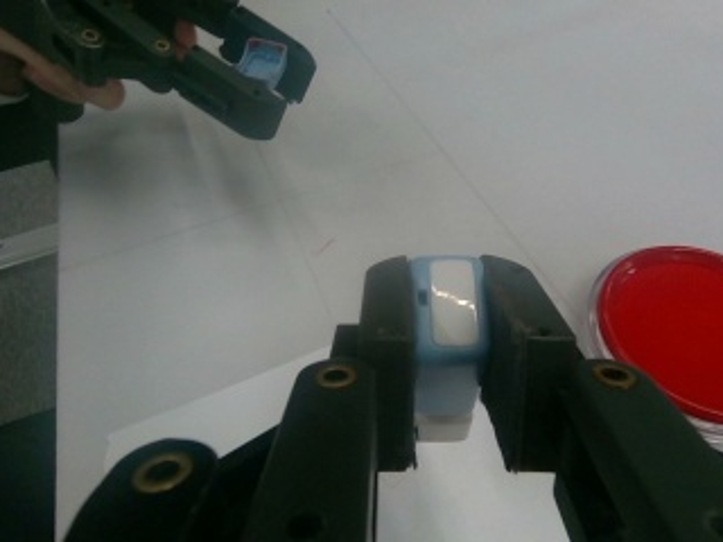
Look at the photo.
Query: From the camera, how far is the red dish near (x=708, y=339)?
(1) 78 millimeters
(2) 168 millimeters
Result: 2
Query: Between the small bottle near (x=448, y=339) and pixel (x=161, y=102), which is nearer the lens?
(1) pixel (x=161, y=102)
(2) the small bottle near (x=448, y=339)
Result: 2
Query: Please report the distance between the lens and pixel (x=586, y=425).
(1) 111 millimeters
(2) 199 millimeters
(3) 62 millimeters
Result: 3
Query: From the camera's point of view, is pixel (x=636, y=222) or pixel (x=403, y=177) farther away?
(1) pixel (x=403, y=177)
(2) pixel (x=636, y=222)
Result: 1
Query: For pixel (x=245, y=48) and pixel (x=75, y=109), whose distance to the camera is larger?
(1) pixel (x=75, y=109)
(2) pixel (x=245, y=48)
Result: 1
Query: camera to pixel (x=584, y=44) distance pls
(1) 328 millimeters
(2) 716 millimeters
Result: 1
